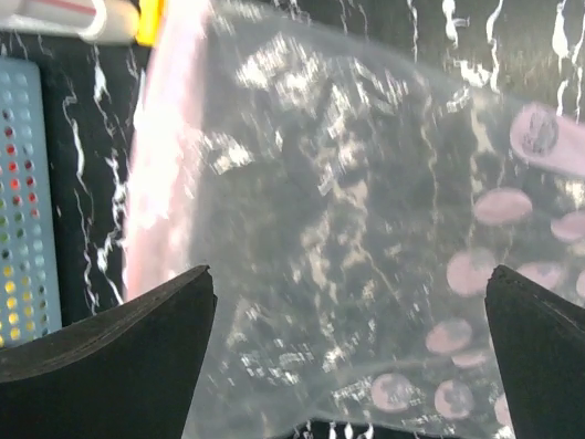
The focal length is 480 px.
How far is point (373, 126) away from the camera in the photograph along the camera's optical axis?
0.346 m

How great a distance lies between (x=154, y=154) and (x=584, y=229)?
0.889 feet

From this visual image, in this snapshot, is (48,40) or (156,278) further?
(48,40)

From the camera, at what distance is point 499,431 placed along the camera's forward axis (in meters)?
0.353

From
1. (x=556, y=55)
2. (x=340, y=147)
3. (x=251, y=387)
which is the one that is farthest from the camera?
(x=251, y=387)

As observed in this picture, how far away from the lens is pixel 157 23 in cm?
38.9

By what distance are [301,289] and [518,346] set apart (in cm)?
28.7

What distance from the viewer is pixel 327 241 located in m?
0.379

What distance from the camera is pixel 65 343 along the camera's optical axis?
0.301 feet

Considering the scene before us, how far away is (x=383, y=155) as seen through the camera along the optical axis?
13.67 inches

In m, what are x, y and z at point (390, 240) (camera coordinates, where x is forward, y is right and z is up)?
(0.358, 0.075, -0.016)

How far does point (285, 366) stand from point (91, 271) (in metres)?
0.213

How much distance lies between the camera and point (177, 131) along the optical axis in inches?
8.02

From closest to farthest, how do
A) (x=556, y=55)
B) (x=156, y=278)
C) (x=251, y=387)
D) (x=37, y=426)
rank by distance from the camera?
(x=37, y=426), (x=156, y=278), (x=556, y=55), (x=251, y=387)

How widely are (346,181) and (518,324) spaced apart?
0.833 ft

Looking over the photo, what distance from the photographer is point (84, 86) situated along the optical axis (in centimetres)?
44.5

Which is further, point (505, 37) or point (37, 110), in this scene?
point (37, 110)

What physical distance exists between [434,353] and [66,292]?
36.3cm

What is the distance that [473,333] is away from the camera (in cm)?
34.6

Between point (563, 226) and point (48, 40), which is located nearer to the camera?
point (563, 226)

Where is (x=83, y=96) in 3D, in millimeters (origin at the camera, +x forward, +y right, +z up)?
(448, -183, 109)

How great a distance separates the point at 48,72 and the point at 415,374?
41.5cm

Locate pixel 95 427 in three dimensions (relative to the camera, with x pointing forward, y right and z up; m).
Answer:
(0.087, -0.033, -0.036)
